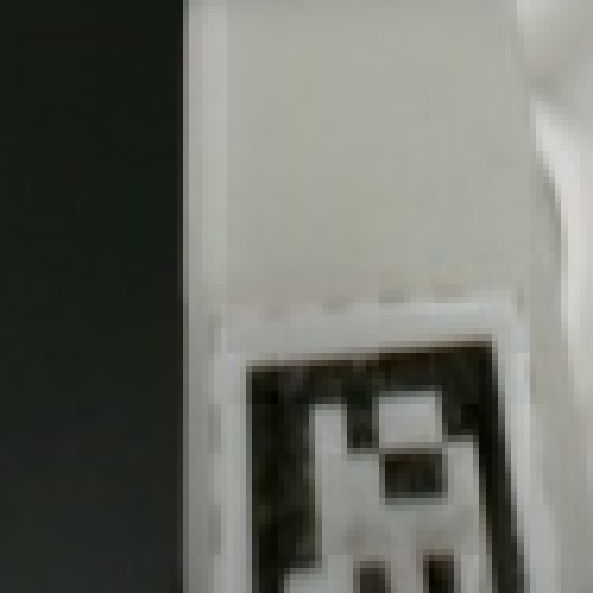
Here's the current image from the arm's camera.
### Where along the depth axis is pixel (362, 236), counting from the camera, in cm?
8.0

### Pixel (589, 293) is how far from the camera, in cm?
17.3

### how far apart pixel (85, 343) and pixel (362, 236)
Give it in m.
0.198

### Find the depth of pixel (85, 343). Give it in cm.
26.8

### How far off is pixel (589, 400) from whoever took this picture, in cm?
18.1

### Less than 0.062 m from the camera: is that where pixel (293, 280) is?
no

